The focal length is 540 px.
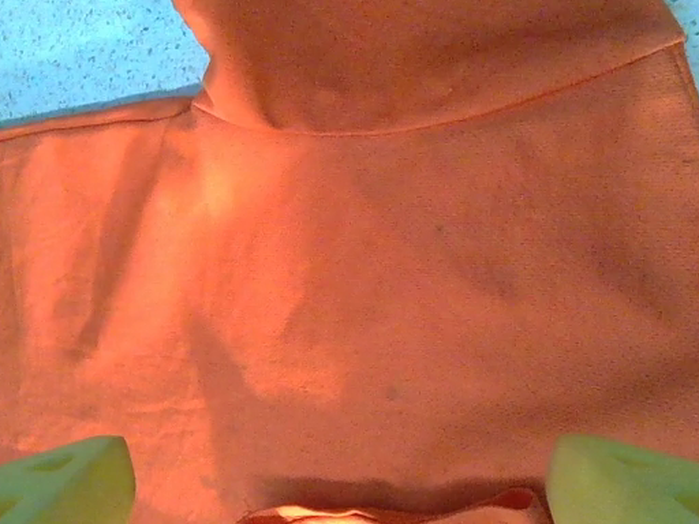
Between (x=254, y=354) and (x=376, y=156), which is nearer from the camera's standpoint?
(x=376, y=156)

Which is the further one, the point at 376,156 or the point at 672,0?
the point at 376,156

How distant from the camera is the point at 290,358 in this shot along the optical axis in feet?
0.784

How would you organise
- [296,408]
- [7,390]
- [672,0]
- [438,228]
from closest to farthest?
[672,0]
[438,228]
[296,408]
[7,390]

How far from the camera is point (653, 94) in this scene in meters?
0.163

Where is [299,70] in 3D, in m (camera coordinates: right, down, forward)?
(-0.021, -0.080, 0.222)

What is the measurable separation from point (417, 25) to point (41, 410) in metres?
0.331

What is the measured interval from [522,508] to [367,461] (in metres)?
0.065

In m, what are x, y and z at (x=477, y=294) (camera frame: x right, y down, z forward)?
(0.046, 0.012, 0.195)

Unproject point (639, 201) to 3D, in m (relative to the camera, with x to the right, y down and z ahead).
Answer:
(0.089, -0.019, 0.167)

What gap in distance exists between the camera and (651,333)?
0.552 ft

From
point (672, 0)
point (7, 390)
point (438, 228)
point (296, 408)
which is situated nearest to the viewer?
point (672, 0)

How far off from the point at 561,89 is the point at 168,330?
0.214 meters

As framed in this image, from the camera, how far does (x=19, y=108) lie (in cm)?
32.9

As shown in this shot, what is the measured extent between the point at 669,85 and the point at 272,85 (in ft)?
0.478

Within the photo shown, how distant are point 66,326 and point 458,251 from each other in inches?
9.98

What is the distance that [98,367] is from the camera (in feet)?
1.019

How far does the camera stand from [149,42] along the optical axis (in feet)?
0.875

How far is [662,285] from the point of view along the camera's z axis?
166 millimetres

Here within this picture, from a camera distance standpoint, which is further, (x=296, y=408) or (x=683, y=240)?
(x=296, y=408)

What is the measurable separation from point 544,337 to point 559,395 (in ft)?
0.066

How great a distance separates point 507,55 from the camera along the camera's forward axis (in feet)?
0.598

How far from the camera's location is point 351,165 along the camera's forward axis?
0.709 ft
